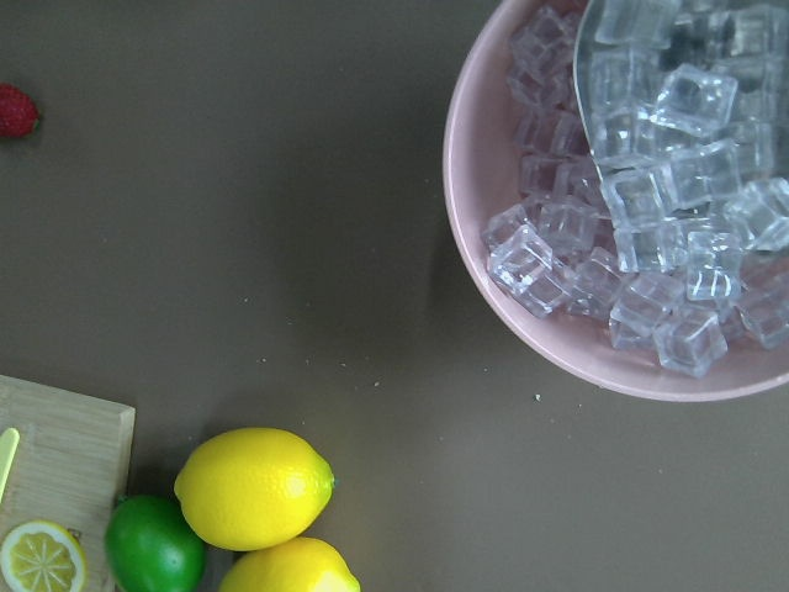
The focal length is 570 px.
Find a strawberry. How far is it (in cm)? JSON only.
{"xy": [17, 107], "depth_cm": 34.6}
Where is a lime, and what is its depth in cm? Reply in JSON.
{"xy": [154, 551], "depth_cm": 33.4}
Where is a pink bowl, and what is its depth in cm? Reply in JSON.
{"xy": [481, 157], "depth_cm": 29.0}
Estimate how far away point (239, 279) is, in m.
0.361
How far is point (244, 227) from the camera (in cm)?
35.7
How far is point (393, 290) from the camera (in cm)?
35.0
